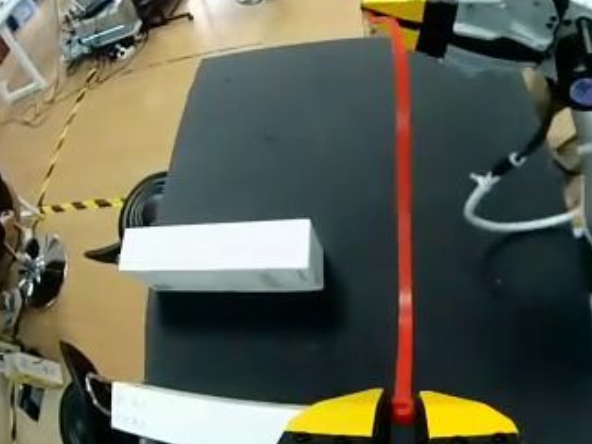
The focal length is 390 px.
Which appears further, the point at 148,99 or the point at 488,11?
the point at 148,99

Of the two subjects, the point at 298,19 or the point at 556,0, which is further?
the point at 298,19

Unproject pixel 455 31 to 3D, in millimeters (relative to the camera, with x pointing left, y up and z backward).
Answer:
(-97, 127, -216)

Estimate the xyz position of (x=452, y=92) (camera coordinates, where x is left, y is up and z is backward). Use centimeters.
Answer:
(-28.0, 24.7, -65.1)

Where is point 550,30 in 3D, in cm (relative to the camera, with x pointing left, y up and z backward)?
(-16.4, 13.6, -19.8)

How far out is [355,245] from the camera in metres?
0.564

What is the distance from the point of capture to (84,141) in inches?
78.77

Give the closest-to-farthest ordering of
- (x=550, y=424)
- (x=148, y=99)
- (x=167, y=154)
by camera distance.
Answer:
(x=550, y=424) < (x=167, y=154) < (x=148, y=99)

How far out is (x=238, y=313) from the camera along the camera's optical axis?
1.834 ft

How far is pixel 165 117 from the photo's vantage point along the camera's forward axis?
1.900 metres

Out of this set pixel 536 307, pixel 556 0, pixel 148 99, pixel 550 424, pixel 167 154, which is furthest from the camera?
pixel 148 99

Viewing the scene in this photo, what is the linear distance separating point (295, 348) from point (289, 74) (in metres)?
0.521

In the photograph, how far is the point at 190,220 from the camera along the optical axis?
64.5cm

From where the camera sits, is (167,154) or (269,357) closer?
(269,357)

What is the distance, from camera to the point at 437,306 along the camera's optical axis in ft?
1.641

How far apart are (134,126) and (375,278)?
1.820 m

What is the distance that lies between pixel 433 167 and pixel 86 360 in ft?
2.999

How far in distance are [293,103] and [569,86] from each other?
55.3 centimetres

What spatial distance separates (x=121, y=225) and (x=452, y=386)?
3.559ft

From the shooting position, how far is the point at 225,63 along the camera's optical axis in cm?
80.7

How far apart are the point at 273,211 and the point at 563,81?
1.543ft

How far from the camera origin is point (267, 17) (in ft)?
6.918

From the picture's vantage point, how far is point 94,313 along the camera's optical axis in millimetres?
1539
